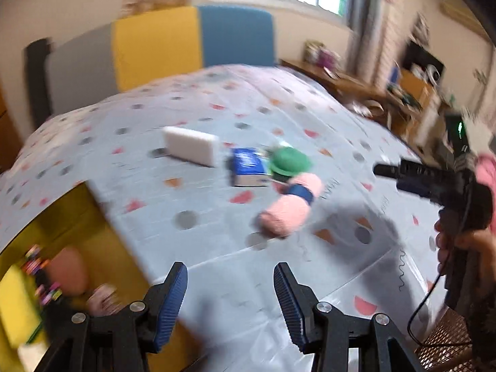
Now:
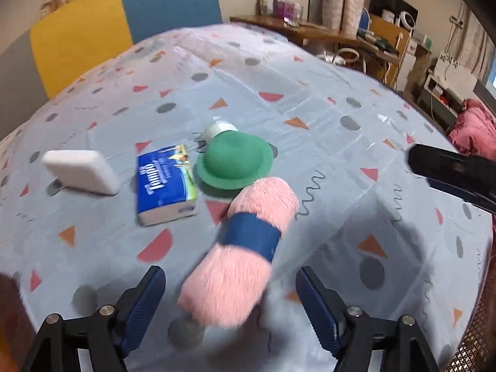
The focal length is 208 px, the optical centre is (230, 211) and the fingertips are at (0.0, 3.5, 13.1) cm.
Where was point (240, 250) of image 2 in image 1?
[296, 196]
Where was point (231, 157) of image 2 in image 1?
[290, 159]
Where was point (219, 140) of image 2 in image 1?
[282, 150]
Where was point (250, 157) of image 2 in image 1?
[300, 162]
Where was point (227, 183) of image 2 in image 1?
[285, 172]
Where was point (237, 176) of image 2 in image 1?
[291, 170]
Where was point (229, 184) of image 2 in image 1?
[287, 173]
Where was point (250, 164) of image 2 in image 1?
[299, 165]
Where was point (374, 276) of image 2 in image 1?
[364, 237]
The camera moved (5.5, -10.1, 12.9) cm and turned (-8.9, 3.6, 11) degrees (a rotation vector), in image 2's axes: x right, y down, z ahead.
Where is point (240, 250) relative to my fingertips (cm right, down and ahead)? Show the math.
Same point in image 1: (296, 196)
Lens distortion: small
Without the rotation = (296, 196) rotated by (8.9, -3.6, -11) degrees = (276, 152)
Disparity in y = 152 - 250 = -98 px
Pixels from centre = 152 - 211 = -59 px
Depth = (focal length · move down - pixels from centre · move ahead) / disparity = (208 · (-10.1) - (-59) · 12.9) / (-98) = (-2100.8 - (-761.1)) / (-98) = -1339.7 / (-98) = 13.7 cm
Right of the camera = (x - centre x) · depth / focal length = (240 - 230) · 13.7 / 208 = 0.7 cm
Down from the camera = (y - centre y) · depth / focal length = (250 - 211) · 13.7 / 208 = 2.6 cm
From the fingertips = (right, down, depth) - fingertips = (0.7, 2.6, 13.7) - (0.0, 3.5, 13.1) = (0.7, -0.9, 0.6) cm
If I closed now, would that point be between the fingertips? maybe
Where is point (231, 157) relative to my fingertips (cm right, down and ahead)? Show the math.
Same point in image 1: (290, 159)
Lens distortion: too large to triangulate
Estimated depth ≈ 18.1 cm
Right of the camera = (x - centre x) · depth / focal length = (231 - 230) · 18.1 / 208 = 0.1 cm
Down from the camera = (y - centre y) · depth / focal length = (157 - 211) · 18.1 / 208 = -4.7 cm
From the fingertips = (right, down, depth) - fingertips = (0.1, -4.7, 18.1) - (0.0, 3.5, 13.1) = (0.1, -8.2, 5.0) cm
If I closed now, would that point be between the fingertips? no
